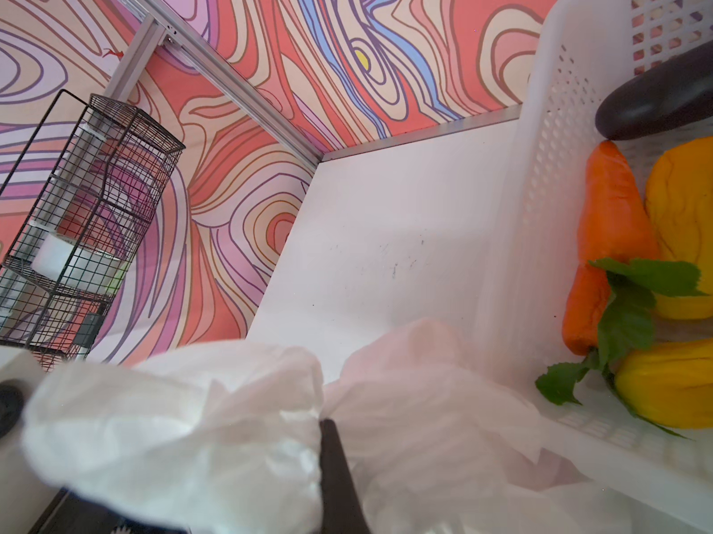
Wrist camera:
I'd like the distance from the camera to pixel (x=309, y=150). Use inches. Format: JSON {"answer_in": 27.5}
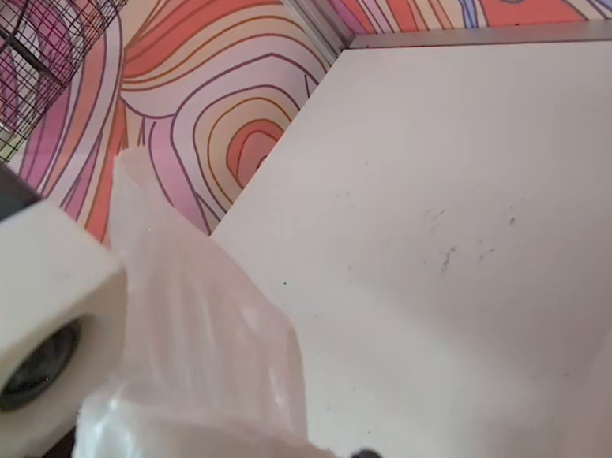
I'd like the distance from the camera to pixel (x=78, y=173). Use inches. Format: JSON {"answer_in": 24.1}
